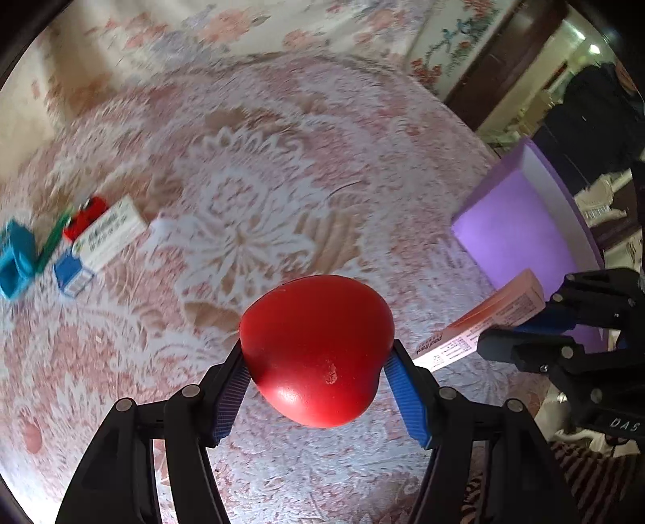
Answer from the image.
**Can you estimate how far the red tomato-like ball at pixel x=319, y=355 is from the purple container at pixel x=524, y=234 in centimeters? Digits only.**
23.9

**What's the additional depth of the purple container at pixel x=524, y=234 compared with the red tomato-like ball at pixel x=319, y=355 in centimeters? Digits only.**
9.9

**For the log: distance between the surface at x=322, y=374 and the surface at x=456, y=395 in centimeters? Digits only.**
4.8

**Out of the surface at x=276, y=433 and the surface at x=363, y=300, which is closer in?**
surface at x=363, y=300

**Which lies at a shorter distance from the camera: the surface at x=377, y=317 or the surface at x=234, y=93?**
surface at x=377, y=317

